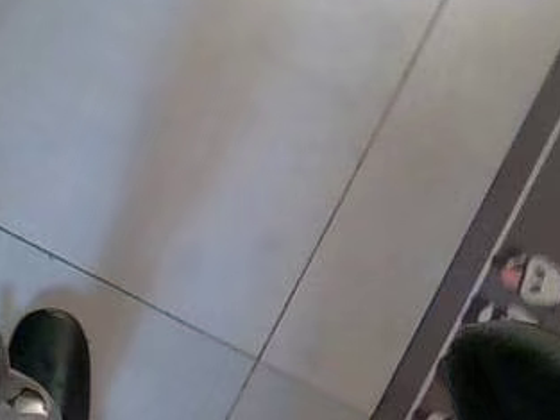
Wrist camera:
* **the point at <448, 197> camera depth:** 0.651 meters
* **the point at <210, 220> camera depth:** 0.622 meters
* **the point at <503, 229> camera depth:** 0.655 meters
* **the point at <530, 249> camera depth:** 0.657 meters
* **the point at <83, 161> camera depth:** 0.610 meters
